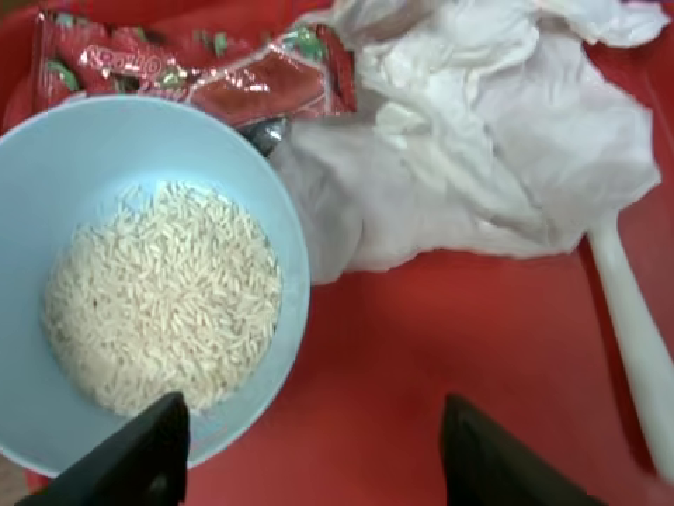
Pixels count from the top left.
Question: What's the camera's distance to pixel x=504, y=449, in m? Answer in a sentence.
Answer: Relative to the camera, pixel x=504, y=449 sits at a depth of 0.069 m.

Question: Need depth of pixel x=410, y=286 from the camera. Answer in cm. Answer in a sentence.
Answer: The depth of pixel x=410, y=286 is 18.7 cm.

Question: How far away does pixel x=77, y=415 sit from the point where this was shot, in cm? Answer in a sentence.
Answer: Pixel x=77, y=415 appears at a camera distance of 15.0 cm.

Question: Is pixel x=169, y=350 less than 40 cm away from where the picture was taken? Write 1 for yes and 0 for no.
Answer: 1

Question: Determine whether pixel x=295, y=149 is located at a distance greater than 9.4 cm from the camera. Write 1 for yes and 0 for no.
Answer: 1

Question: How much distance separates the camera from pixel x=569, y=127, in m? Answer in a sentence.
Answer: Pixel x=569, y=127 appears at a camera distance of 0.179 m.

